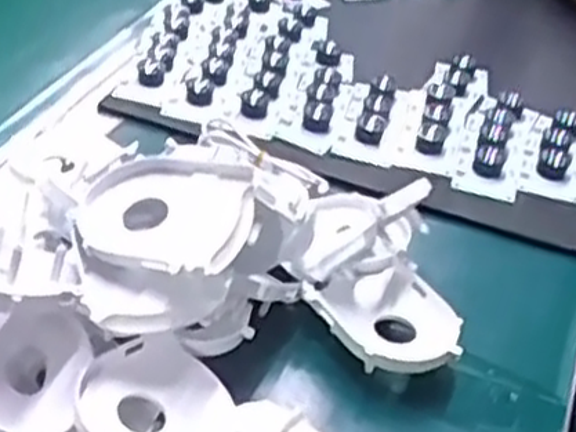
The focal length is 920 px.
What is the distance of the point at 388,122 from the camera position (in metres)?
0.699

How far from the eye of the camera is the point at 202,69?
2.361 feet

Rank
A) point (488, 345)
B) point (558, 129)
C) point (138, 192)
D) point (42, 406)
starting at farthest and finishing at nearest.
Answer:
1. point (558, 129)
2. point (488, 345)
3. point (138, 192)
4. point (42, 406)

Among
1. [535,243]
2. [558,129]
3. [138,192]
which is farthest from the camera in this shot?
[558,129]

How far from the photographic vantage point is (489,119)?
711 mm

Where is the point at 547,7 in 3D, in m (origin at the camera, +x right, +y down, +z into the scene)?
(0.227, -0.183, 0.848)

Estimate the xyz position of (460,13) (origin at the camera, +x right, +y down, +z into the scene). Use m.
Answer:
(0.162, -0.193, 0.906)

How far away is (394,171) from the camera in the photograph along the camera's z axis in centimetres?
66.3

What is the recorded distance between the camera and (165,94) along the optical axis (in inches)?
27.66

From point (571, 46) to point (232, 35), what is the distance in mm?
321

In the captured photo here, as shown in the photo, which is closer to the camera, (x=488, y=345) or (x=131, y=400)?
(x=131, y=400)

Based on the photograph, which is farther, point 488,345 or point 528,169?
point 528,169

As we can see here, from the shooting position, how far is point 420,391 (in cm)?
49.2

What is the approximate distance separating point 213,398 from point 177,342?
0.115 ft

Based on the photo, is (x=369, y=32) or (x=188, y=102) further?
(x=369, y=32)

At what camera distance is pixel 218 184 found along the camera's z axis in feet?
1.465

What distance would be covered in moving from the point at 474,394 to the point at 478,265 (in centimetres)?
10.0

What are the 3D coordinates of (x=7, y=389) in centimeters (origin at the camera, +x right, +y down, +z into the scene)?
(-12.5, 7.8, 39.8)

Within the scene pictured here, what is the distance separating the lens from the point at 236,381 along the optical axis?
50.6 cm

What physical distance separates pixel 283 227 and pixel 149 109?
247 millimetres

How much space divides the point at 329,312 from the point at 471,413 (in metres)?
0.091

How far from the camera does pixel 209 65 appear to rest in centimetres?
72.4
